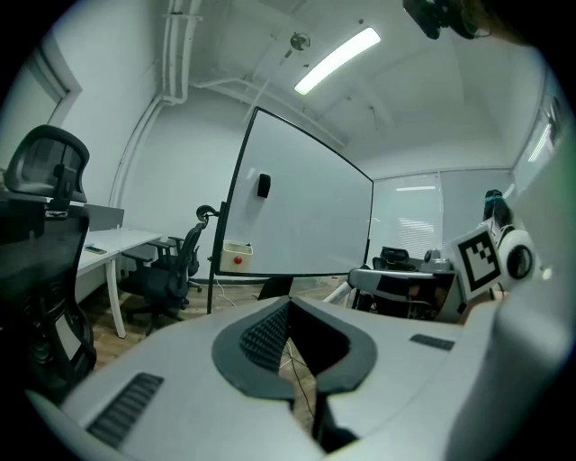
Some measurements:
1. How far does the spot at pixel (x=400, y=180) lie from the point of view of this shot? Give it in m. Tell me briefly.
It's 2.05 meters away.
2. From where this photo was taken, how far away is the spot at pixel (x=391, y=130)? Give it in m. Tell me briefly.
I'd estimate 2.06 meters.
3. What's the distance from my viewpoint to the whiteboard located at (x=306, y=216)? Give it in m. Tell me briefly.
0.78 meters.
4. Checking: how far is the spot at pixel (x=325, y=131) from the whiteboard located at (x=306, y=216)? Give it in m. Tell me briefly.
That's roughly 2.92 meters.
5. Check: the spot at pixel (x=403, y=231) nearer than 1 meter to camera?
nope
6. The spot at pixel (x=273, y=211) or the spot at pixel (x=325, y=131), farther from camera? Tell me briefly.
The spot at pixel (x=325, y=131), I'd say.
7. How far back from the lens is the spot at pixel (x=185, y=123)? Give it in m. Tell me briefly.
Depth: 1.54 meters.
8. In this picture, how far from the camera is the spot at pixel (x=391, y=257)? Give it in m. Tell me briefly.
1.31 meters.
